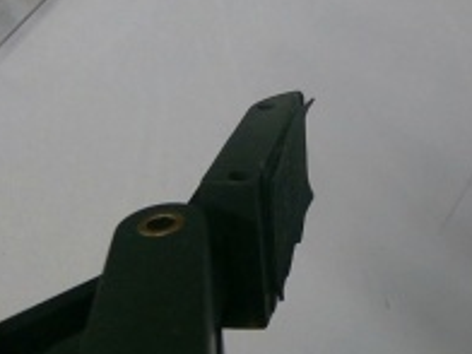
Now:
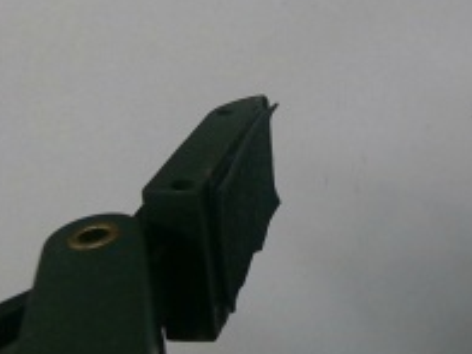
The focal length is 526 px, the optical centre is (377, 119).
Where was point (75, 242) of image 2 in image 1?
on the gripper
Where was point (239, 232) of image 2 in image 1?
on the gripper
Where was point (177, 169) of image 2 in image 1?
on the gripper
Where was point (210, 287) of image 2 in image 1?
on the gripper
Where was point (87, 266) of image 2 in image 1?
on the gripper
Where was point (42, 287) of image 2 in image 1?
on the gripper
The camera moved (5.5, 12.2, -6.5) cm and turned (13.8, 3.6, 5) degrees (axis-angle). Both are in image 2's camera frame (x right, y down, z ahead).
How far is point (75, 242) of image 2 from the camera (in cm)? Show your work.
Match in image 1: it moves with the camera, so can't triangulate
Depth by eye ≈ 6.6 cm
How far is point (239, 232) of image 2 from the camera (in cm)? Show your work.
Match in image 1: it moves with the camera, so can't triangulate
Depth by eye ≈ 7.9 cm
